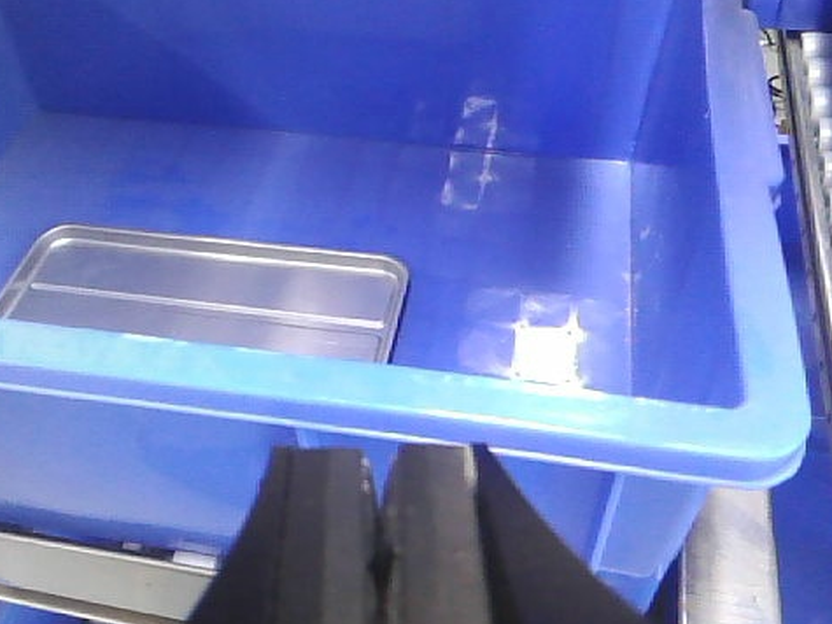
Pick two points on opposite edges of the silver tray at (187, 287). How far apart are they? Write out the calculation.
Physical size ≈ 23.6 cm
Edges: (18, 268), (399, 312)
Size in pixels = sqrt((399 - 18)^2 + (312 - 268)^2) = 384 px
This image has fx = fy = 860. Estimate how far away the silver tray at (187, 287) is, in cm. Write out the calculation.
Distance from the camera = focal length * physical size / size in pixels = 860 * 23.6 / 384 = 52.9 cm
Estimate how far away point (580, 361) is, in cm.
45.8
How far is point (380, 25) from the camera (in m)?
0.536
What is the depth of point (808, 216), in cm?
54.2
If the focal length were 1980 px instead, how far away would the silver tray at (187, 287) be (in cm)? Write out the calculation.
Distance from the camera = focal length * physical size / size in pixels = 1980 * 23.6 / 384 = 121.7 cm
